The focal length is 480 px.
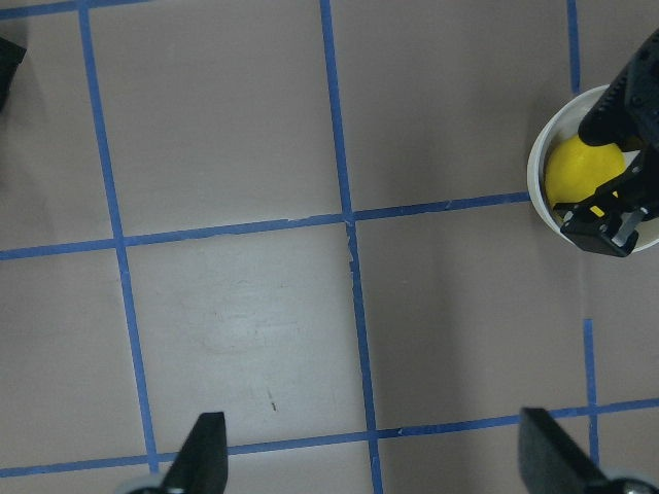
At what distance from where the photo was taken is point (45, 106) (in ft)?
1.577

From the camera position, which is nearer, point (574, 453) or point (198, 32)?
point (574, 453)

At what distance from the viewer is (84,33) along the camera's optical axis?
0.474 metres

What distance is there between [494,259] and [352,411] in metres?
0.222

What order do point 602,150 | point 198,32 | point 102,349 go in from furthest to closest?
point 102,349, point 198,32, point 602,150

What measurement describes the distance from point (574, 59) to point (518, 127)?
86 millimetres

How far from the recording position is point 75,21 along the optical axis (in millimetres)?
472

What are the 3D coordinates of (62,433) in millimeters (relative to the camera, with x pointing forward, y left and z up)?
(520, 295, -202)

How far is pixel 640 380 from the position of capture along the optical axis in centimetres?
51.6

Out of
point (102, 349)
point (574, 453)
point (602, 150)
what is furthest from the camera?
point (102, 349)

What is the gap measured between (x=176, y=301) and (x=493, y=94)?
0.390 metres

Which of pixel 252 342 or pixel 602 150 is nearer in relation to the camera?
pixel 602 150

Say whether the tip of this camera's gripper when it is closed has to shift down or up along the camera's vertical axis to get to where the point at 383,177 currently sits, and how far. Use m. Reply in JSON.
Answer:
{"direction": "up", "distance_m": 0.131}

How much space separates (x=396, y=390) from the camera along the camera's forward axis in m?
0.516

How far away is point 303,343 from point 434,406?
0.158 meters

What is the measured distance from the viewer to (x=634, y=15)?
1.555ft

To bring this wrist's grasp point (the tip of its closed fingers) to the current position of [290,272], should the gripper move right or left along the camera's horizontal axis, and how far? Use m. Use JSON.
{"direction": "left", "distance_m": 0.056}

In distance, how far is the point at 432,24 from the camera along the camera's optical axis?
0.475 m

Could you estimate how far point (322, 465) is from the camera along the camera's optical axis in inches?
20.67

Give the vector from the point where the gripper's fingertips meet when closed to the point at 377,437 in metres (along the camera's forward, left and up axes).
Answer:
(0.362, -0.037, -0.149)

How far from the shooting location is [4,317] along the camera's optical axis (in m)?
0.505

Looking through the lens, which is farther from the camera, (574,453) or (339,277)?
(339,277)

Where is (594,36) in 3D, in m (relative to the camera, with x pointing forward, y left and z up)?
(0.476, -0.263, 0.213)

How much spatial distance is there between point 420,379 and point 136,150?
381 millimetres

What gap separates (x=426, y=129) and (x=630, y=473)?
442 mm

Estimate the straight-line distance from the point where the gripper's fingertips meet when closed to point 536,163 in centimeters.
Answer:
33.8

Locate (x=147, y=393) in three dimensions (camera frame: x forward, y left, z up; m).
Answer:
(0.515, 0.199, -0.156)
